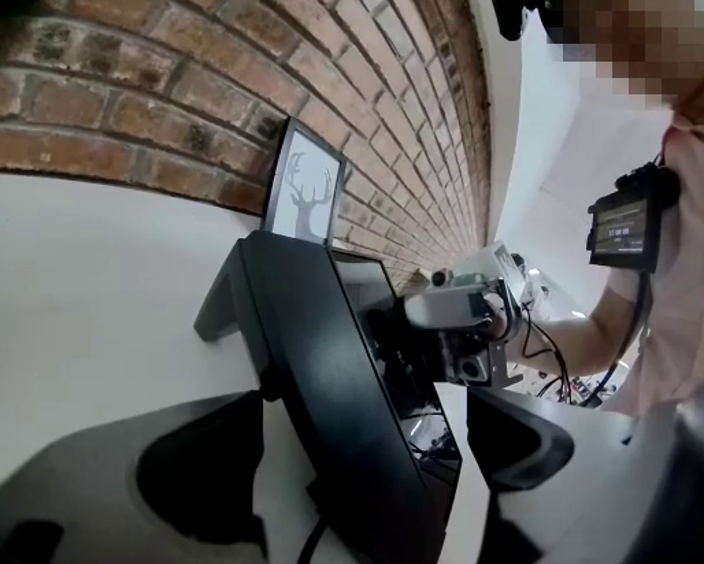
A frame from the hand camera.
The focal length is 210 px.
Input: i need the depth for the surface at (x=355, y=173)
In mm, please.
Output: 449
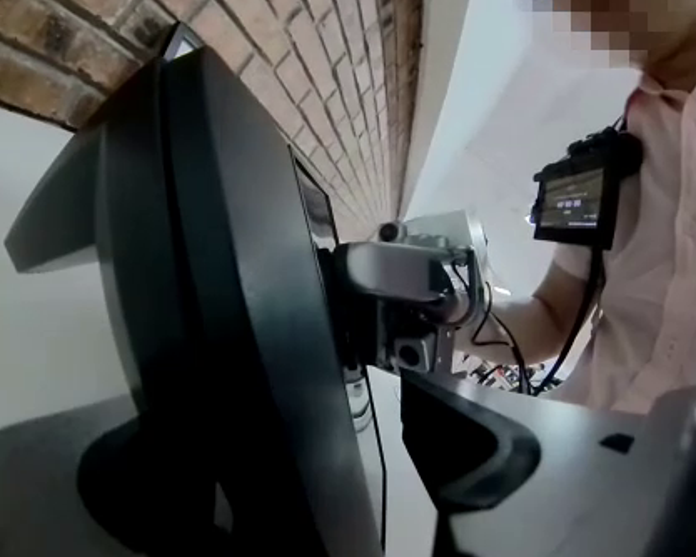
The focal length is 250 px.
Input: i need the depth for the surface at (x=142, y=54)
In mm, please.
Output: 164
